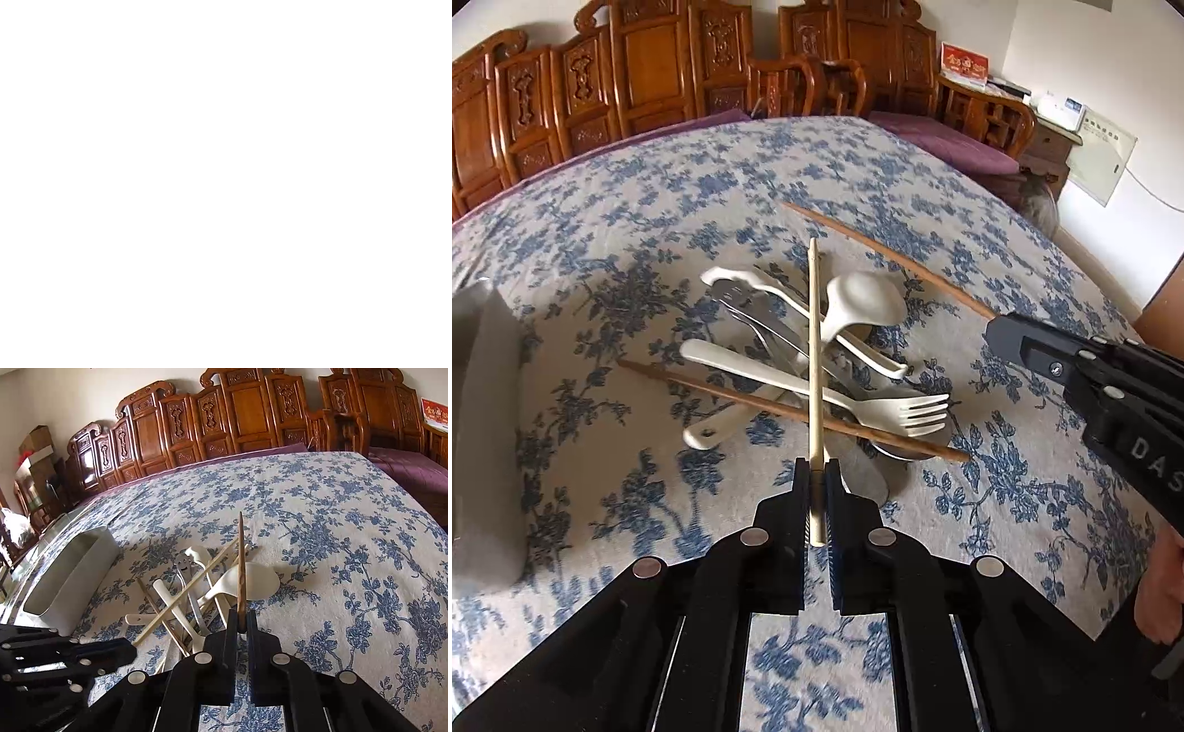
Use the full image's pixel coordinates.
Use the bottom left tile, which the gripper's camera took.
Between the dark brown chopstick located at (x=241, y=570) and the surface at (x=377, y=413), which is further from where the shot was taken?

The surface at (x=377, y=413).

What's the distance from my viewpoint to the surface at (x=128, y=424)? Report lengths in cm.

Close to 128.2 cm.

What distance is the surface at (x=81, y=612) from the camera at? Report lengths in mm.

Approximately 258 mm.

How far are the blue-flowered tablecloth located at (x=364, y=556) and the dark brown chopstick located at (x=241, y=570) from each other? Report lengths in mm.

Roughly 165 mm.

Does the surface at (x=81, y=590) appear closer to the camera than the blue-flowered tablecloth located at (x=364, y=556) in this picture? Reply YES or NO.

NO

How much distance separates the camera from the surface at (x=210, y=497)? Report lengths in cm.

The camera is 44.5 cm from the surface at (x=210, y=497).

